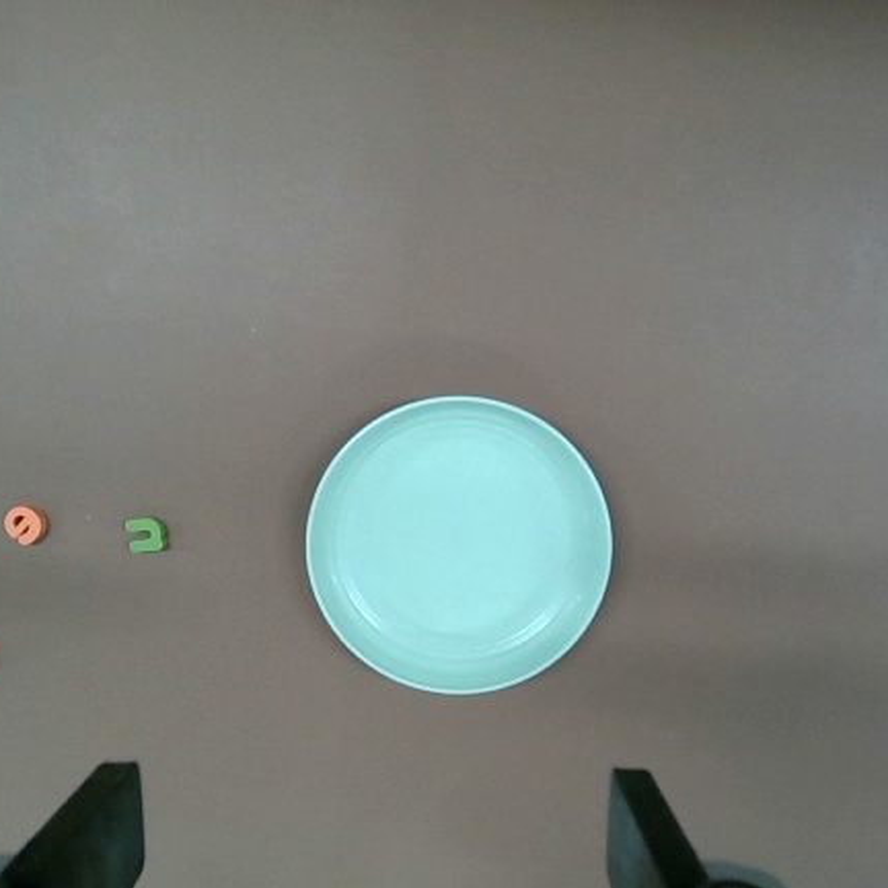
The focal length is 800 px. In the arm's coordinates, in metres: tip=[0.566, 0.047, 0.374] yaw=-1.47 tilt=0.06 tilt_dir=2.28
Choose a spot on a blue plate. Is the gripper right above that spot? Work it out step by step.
Blue plate: at (459, 529)
Spot straight below the gripper: (441, 502)
Offset right in the image ≈ 0.012 m
Offset up in the image ≈ -0.018 m
Image right, in the arm's axes = (cos(yaw), sin(yaw)) = (cos(-1.47), sin(-1.47)) = (0.101, -0.995)
Image up, in the arm's axes = (-sin(yaw), cos(yaw)) = (0.995, 0.101)
Move = offset right · image right + offset up · image up = 0.012 · (0.101, -0.995) + (-0.018) · (0.995, 0.101) = (-0.017, -0.014) m
Target = tip + move = (0.566, 0.047) + (-0.017, -0.014) = (0.549, 0.033) m
Distance to move = √((-0.017)² + (-0.014)²) = 0.022 m
Lined up (within 0.02 m)? 0.022 ≥ 0.02, so no
